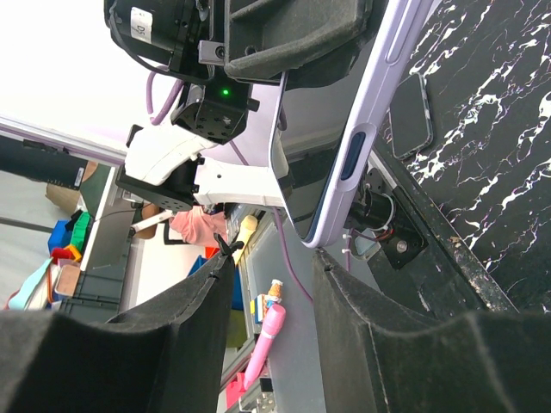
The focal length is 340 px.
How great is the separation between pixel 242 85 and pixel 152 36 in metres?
0.080

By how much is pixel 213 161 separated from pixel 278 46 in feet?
1.271

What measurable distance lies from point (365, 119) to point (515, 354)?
0.271ft

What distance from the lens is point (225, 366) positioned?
3.119ft

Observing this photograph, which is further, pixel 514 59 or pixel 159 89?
pixel 159 89

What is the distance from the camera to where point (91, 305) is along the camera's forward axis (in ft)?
7.102

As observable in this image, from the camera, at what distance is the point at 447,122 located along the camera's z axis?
1.705 ft

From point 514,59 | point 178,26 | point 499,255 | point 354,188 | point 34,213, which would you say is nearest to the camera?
point 354,188

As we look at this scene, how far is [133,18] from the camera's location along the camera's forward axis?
0.697 feet

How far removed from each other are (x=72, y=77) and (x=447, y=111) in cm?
66.8

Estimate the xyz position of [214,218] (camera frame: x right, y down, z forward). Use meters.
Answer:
(-0.258, 0.034, 1.425)

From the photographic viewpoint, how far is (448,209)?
481mm

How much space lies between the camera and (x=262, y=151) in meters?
0.815

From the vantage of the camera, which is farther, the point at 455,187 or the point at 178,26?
the point at 455,187

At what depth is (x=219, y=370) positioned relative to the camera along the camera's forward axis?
11.2 cm

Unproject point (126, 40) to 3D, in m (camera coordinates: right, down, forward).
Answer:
(-0.105, -0.120, 0.236)

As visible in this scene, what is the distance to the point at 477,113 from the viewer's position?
1.568ft

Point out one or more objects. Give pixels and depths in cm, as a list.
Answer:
- cased phone (366, 120): 10.4 cm
